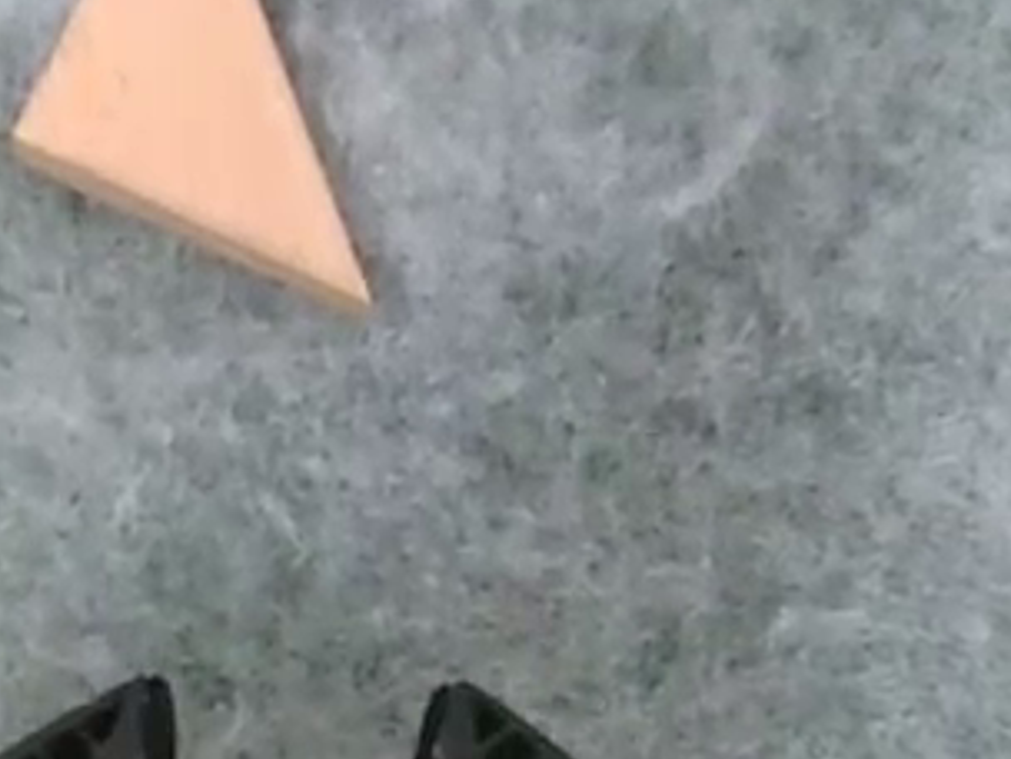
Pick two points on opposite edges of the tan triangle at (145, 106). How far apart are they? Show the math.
Physical size ≈ 2.4 cm
Edge pixels: (22, 153), (277, 56)
Apparent size = √((277 − 22)² + (153 − 56)²) = 273 px
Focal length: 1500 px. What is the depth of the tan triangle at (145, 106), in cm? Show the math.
Distance from the camera = focal length × physical size / apparent size = 1500 × 2.4 / 273 = 13.2 cm
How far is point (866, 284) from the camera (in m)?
0.154
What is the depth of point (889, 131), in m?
0.155
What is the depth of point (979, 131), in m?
0.157
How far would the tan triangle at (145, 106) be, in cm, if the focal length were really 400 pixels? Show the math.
Distance from the camera = focal length × physical size / apparent size = 400 × 2.4 / 273 = 3.5 cm
